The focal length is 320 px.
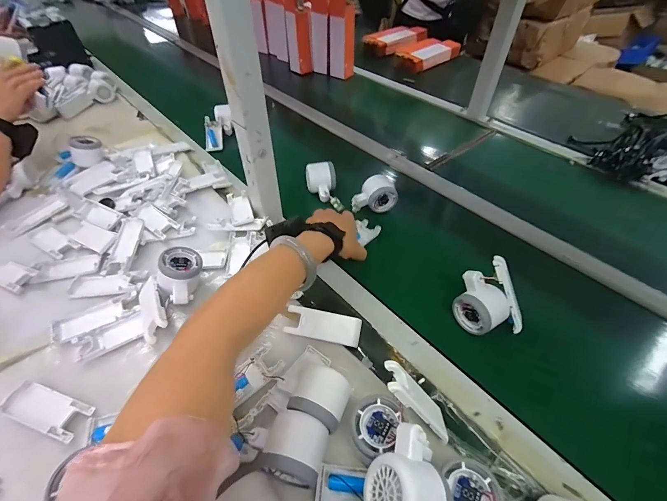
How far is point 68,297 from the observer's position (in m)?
0.47

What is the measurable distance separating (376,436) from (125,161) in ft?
2.39

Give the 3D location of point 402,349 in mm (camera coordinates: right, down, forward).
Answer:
(94, 135, 442)

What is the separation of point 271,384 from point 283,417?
0.06m

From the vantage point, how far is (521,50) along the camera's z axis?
4.600ft

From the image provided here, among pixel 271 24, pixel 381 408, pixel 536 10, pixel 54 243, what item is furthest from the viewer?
pixel 536 10

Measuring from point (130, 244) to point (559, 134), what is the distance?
1.30 m

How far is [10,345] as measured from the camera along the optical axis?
43.7 centimetres

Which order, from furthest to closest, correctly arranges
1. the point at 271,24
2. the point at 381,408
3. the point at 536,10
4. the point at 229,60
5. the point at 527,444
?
the point at 536,10 → the point at 271,24 → the point at 229,60 → the point at 527,444 → the point at 381,408

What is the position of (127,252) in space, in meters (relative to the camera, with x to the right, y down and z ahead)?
(-0.340, 0.003, 0.534)

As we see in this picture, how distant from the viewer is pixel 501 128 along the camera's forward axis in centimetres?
88.0

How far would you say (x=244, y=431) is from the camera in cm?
34.1

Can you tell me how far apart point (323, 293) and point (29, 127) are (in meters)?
0.69

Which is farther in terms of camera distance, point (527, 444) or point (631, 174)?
point (631, 174)

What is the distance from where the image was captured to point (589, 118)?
1034 mm

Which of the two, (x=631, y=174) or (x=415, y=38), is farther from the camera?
(x=415, y=38)

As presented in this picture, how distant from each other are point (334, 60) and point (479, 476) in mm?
1173

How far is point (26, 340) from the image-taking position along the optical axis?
43.9 cm

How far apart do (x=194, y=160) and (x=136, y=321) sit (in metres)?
0.42

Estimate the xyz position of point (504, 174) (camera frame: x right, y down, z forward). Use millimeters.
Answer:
(404, -179, 767)

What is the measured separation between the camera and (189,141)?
30.85 inches

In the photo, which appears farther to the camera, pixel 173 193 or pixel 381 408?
pixel 173 193

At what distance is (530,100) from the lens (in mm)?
1169
